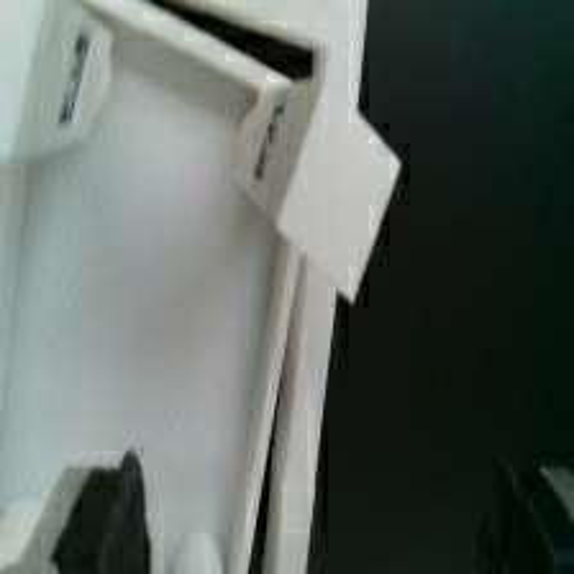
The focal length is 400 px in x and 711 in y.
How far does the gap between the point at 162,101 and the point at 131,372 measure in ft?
0.304

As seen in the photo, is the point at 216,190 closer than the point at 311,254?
No

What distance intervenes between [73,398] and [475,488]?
0.964ft

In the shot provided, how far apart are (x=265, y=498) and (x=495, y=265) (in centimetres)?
19.5

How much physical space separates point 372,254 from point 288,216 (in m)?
0.161

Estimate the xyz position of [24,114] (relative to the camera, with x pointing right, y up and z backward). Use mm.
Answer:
(-81, 29, -123)

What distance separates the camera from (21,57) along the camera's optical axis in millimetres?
120

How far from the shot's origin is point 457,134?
11.11 inches

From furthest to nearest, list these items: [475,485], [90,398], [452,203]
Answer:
[475,485], [452,203], [90,398]

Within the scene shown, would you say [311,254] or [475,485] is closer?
[311,254]

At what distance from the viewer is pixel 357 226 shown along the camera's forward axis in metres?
0.131

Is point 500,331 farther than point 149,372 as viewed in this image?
Yes

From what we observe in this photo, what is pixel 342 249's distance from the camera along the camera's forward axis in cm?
13.1

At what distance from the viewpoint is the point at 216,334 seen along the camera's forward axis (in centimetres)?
25.5

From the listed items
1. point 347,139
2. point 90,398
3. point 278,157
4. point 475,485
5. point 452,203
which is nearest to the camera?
point 347,139

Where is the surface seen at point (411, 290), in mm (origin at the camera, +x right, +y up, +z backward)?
(86, -3, -289)

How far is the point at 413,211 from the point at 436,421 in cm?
9.5

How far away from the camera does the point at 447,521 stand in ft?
1.059

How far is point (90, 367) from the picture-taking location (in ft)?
0.781

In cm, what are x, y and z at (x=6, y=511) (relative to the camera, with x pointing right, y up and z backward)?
(-16.6, -7.5, -23.5)

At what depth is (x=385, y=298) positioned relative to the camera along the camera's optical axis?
284 mm

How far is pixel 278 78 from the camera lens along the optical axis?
0.220m

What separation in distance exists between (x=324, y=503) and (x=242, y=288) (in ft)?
0.360
